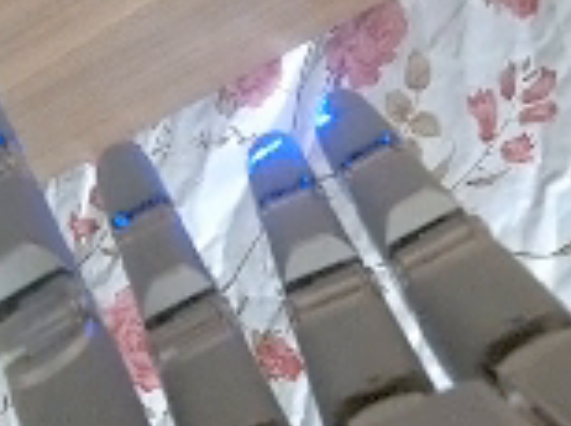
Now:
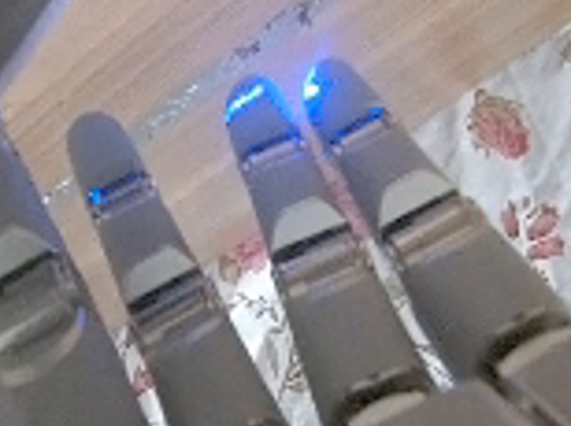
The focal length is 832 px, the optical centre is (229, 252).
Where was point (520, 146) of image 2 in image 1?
[531, 5]
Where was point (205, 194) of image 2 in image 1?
out of view
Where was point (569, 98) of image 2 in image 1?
out of view
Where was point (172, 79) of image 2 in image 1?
out of view
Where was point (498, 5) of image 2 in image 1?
out of view
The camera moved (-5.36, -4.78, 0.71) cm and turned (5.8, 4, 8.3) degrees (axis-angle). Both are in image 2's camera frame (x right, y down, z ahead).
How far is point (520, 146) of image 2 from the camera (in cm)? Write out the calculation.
In image 1: (531, 5)
Lens distortion: small, but non-square pixels can throw off triangulation
Depth by eye ≈ 52.3 cm
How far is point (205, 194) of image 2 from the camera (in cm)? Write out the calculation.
In image 1: out of view, so can't triangulate
Depth by eye ≈ 45.3 cm
